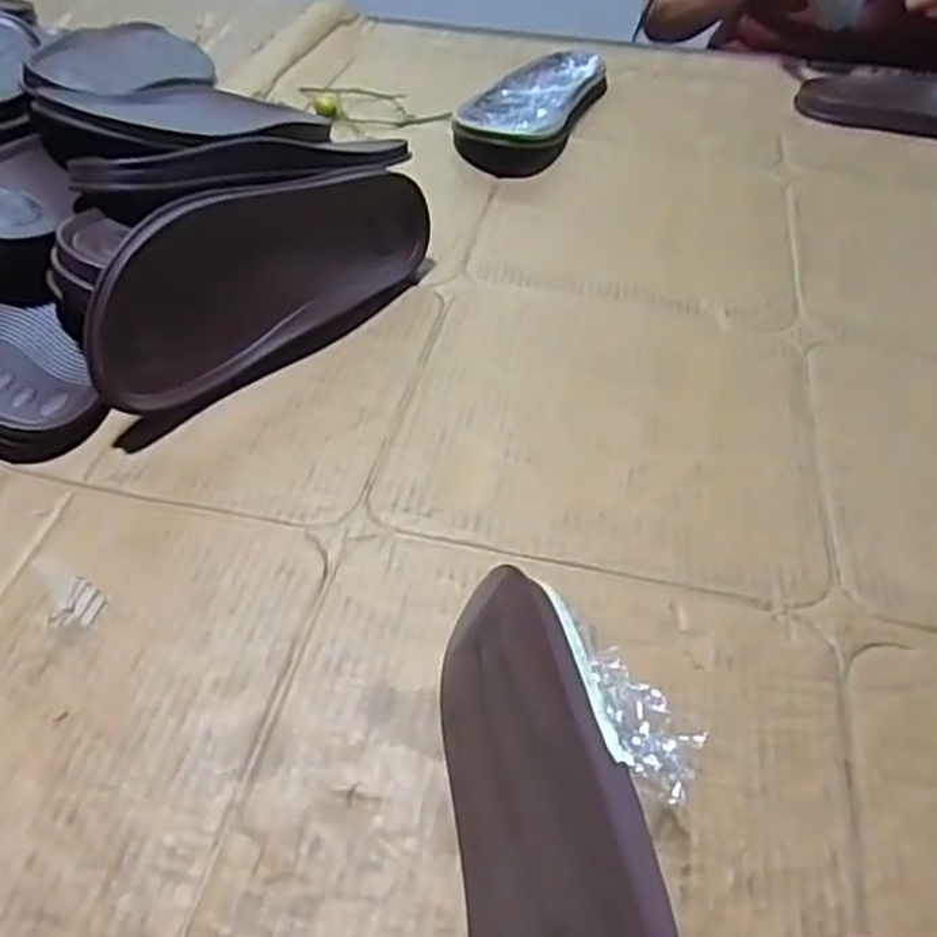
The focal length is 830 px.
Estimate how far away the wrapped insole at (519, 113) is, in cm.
77.1
